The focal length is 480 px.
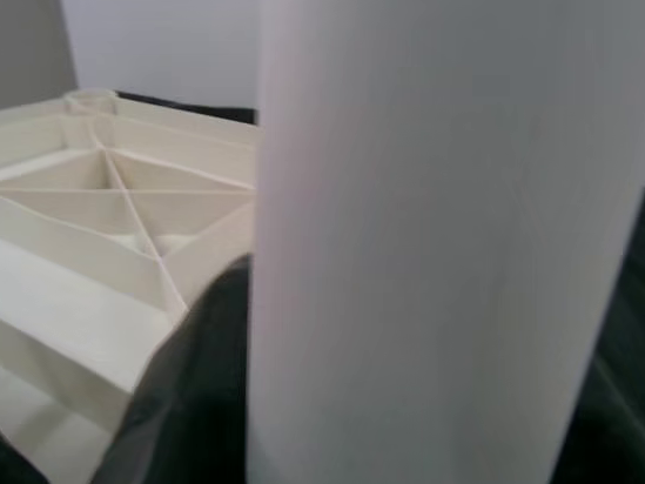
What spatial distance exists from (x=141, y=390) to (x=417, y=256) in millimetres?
39

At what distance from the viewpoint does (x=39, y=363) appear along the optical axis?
0.24 meters

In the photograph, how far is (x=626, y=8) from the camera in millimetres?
43

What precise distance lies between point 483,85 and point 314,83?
1.9cm

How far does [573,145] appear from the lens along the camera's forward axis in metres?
0.05

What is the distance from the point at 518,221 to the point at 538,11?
21 millimetres

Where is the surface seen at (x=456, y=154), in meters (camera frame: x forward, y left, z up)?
(0.050, -0.014, 0.009)

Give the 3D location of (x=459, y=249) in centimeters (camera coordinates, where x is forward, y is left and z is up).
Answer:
(5.3, -1.5, -0.1)

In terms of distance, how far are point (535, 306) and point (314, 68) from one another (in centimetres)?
3.8

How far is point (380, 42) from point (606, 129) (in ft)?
0.08

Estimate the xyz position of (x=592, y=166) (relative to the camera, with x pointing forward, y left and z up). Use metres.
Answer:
(0.050, -0.029, 0.008)

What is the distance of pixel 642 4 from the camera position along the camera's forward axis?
4.3 cm

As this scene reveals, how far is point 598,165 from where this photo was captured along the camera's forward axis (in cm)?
5.0

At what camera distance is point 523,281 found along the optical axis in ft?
0.17

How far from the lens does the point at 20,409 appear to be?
0.24 metres

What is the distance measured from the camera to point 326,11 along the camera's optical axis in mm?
52

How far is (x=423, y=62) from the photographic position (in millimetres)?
49
